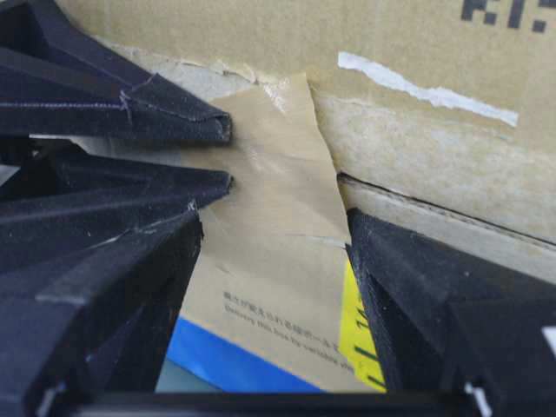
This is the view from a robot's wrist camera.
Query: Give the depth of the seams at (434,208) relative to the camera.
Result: 14.9 centimeters
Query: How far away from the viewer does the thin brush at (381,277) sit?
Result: no thin brush in this image
